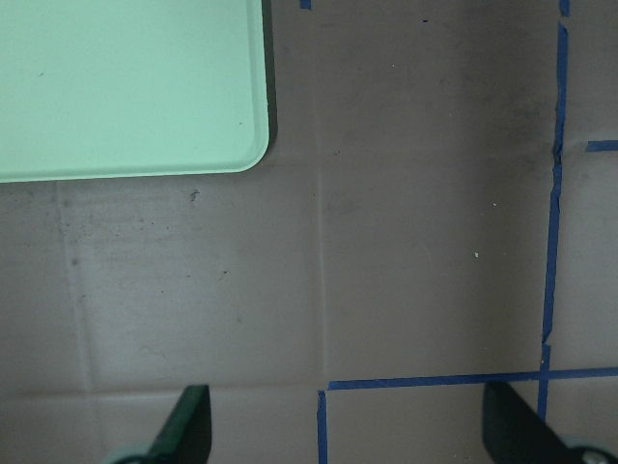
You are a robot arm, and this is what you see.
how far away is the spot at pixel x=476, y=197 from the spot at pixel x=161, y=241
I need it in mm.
316
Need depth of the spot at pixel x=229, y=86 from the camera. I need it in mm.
418
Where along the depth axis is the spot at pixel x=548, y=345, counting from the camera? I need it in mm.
479
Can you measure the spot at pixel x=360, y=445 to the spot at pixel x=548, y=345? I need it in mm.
232
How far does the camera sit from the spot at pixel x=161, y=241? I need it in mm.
447
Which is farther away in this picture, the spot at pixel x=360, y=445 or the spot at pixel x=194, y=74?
spot at pixel x=360, y=445
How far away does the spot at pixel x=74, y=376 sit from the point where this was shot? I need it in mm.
475
